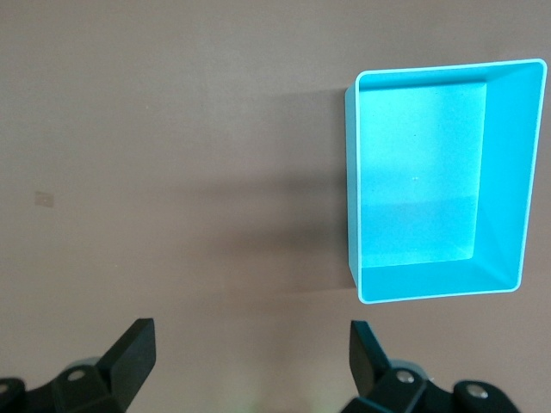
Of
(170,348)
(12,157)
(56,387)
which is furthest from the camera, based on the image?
(170,348)

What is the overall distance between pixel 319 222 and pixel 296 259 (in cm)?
7.6

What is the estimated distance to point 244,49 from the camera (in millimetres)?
489

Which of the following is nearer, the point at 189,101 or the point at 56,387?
the point at 56,387

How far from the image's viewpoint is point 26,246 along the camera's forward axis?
21.75 inches

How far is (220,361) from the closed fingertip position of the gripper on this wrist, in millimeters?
514

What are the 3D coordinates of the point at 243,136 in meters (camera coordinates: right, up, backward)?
(-0.054, 0.111, -0.519)

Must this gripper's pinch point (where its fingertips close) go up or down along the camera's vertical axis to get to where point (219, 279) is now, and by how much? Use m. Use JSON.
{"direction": "down", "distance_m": 0.064}

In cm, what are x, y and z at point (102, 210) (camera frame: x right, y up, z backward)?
(-28.7, -0.4, -54.1)

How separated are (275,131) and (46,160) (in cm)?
36.4

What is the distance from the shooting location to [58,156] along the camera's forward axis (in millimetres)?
519

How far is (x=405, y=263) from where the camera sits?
576 millimetres

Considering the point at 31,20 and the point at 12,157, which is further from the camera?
the point at 12,157

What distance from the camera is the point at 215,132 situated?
1.696 feet

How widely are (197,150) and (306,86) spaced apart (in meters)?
0.19

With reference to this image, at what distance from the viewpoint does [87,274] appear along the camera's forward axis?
1.860ft

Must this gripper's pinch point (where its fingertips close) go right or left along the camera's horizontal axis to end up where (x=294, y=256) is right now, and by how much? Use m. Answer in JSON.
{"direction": "right", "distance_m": 0.040}

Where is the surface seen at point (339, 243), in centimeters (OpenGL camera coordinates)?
(10.5, -6.1, -56.5)

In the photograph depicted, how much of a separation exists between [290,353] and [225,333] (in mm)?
125

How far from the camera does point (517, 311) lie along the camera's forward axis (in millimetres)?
606

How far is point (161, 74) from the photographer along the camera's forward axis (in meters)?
0.49

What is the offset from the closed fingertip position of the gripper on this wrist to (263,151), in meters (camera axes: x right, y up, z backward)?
(-0.012, 0.149, -0.361)

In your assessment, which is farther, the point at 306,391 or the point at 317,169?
the point at 306,391

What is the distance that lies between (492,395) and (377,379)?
3.3cm

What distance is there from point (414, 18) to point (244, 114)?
0.29 m

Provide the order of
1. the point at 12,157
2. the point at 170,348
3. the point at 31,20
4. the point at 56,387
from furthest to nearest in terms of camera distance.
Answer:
the point at 170,348, the point at 12,157, the point at 31,20, the point at 56,387

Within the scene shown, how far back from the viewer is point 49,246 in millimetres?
554
